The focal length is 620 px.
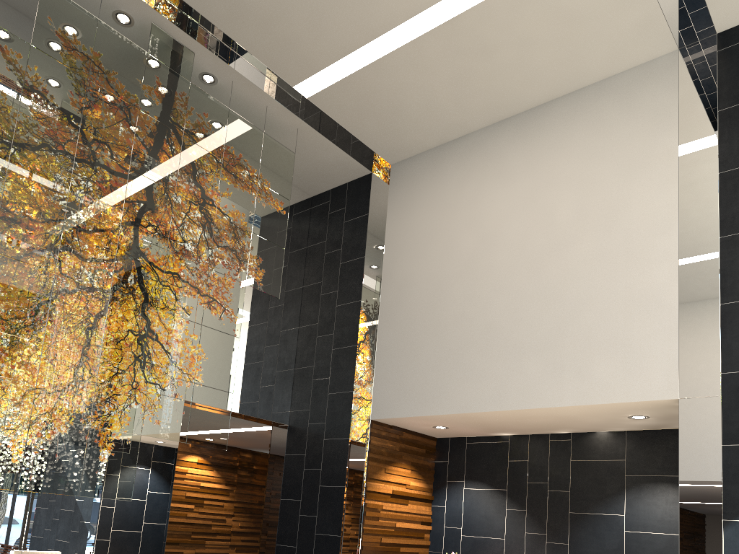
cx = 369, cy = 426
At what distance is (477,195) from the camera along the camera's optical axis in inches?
260

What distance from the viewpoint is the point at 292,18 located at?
215 inches

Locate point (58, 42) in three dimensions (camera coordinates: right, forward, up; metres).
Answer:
(-2.48, 4.96, 3.06)

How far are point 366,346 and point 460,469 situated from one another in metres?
1.90

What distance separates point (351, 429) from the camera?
7.18 meters

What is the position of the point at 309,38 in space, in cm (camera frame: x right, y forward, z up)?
(-55, 567, 353)

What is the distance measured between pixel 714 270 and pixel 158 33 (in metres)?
5.26

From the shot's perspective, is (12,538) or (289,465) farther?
(289,465)

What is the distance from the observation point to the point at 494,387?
6047 millimetres

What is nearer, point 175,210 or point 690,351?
point 690,351

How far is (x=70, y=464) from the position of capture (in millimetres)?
4887

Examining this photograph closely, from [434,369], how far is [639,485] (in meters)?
2.37

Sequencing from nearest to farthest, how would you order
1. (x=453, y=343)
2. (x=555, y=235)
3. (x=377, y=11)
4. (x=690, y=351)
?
(x=690, y=351)
(x=377, y=11)
(x=555, y=235)
(x=453, y=343)

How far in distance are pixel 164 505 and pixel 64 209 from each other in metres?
3.01

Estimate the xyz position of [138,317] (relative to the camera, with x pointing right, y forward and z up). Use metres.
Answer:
(-2.00, 5.39, 0.94)

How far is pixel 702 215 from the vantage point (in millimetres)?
5071

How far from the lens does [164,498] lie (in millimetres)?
6516

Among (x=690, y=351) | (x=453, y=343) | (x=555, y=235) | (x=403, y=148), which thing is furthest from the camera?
(x=403, y=148)

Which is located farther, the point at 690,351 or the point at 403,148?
the point at 403,148

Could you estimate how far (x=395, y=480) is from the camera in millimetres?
7278

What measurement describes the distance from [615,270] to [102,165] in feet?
14.7

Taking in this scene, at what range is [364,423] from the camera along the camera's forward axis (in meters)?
7.06

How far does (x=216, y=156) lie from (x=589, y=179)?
11.7ft
